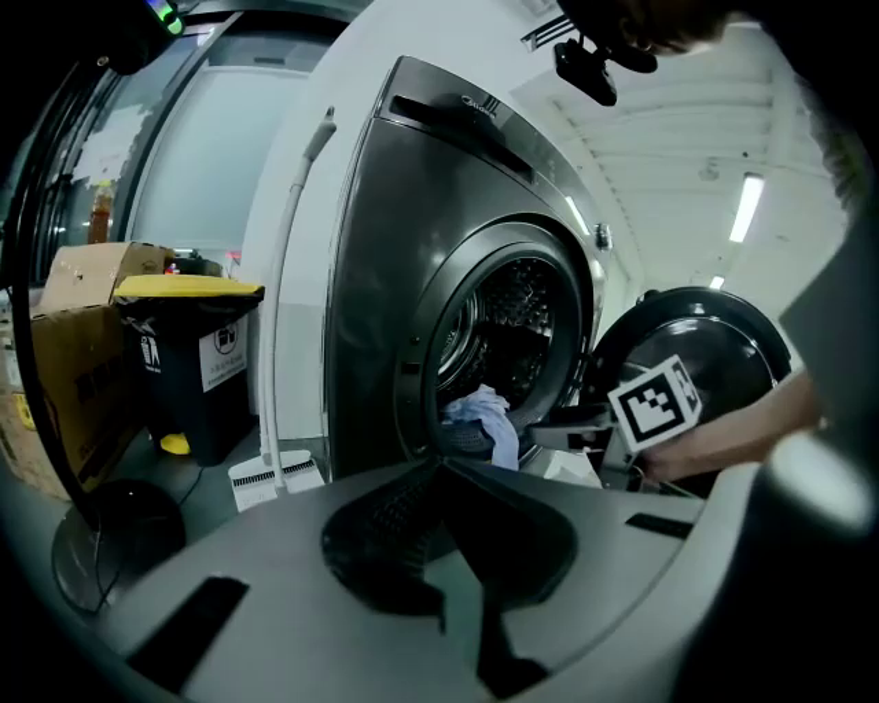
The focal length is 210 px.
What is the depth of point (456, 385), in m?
0.836
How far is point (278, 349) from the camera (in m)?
0.570
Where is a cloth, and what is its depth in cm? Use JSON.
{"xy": [484, 407], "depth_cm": 41.2}
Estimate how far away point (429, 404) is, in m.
0.242
